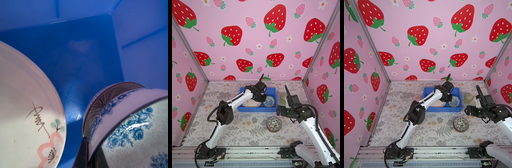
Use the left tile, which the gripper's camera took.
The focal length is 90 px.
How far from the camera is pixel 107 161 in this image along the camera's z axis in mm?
117

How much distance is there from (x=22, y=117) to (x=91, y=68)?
0.120 metres

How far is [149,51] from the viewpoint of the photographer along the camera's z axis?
0.117 metres

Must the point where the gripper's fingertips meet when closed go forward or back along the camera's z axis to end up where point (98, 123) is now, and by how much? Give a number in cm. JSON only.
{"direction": "back", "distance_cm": 1.7}

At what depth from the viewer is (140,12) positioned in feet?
0.380

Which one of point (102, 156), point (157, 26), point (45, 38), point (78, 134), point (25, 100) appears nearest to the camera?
point (102, 156)

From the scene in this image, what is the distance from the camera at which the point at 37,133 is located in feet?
0.421

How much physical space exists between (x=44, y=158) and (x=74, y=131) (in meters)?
0.055

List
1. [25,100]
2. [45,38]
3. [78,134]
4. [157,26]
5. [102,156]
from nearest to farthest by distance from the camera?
[102,156] → [157,26] → [25,100] → [45,38] → [78,134]

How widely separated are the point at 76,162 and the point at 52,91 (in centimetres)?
7.5

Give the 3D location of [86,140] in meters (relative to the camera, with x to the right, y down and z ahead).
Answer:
(0.003, 0.047, 0.081)

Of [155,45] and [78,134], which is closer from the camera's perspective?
[155,45]

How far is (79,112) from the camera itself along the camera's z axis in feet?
0.547

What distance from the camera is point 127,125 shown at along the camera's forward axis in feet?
0.414

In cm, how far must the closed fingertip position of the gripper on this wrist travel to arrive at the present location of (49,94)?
7.0

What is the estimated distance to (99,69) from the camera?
0.558 feet

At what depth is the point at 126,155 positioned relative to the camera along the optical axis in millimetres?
123

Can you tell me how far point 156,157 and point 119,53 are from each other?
157mm

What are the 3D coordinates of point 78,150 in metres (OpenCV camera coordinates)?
(-0.004, 0.049, 0.072)

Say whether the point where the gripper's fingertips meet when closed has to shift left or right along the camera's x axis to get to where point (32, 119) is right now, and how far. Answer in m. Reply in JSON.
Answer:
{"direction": "left", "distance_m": 0.073}

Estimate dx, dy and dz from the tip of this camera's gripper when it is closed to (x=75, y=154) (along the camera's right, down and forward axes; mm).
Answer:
(-22, 67, 79)

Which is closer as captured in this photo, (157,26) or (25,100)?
(157,26)

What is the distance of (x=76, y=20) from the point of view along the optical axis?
0.156m

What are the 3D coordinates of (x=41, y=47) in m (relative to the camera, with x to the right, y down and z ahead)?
(-0.063, -0.051, 0.148)

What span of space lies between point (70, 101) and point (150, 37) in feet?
0.466

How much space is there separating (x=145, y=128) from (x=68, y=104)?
0.121m

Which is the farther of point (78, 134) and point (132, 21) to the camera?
point (78, 134)
